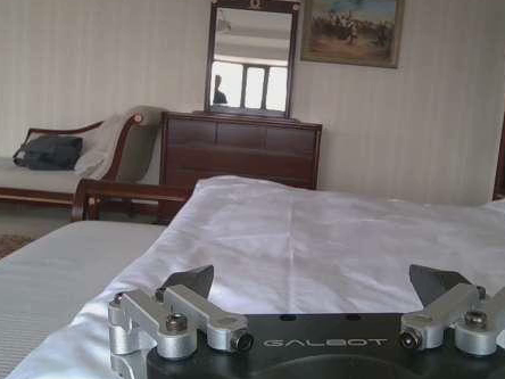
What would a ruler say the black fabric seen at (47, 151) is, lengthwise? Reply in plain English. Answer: The longest side of the black fabric seen at (47, 151) is approximately 1.6 ft.
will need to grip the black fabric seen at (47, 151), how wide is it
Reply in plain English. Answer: The span of the black fabric seen at (47, 151) from edge to edge is 0.8 ft.
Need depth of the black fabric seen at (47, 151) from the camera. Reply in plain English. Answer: The depth at the black fabric seen at (47, 151) is 10.3 ft.
